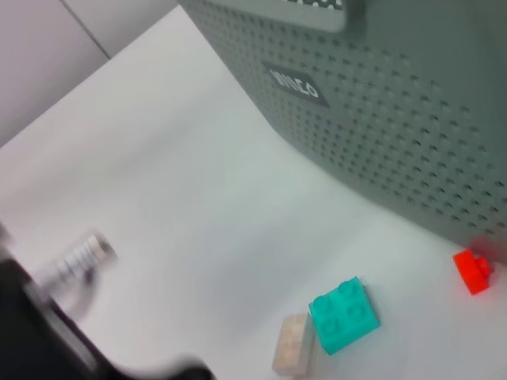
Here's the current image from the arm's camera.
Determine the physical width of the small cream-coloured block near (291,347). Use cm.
2.1 centimeters.

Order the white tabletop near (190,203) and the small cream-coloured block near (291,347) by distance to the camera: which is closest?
The small cream-coloured block.

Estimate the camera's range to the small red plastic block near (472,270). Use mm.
328 millimeters.

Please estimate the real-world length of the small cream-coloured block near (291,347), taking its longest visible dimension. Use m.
0.035 meters.

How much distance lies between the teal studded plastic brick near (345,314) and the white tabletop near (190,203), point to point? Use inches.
8.0 inches.

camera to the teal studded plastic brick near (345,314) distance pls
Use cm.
34.9 centimeters.

